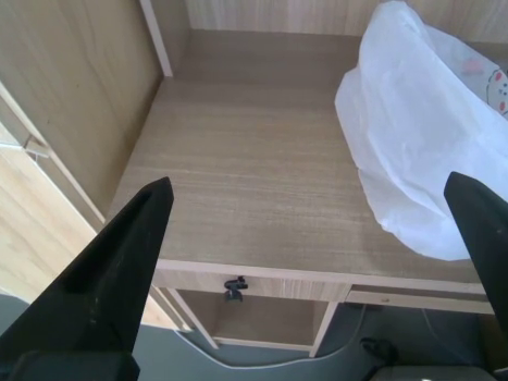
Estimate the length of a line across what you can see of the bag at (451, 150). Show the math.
Physical size ≈ 14.9 cm
Opposite edges: (376, 221), (495, 110)
Size in pixels = sqrt((495 - 376)^2 + (221 - 110)^2) = 163 px
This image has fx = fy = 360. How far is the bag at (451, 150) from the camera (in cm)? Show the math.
Distance from the camera = focal length * physical size / size in pixels = 360 * 14.9 / 163 = 32.9 cm
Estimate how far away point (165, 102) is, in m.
0.53
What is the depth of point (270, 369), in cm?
94.0
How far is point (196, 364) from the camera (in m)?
0.95
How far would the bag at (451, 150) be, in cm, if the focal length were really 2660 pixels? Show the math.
Distance from the camera = focal length * physical size / size in pixels = 2660 * 14.9 / 163 = 243.2 cm
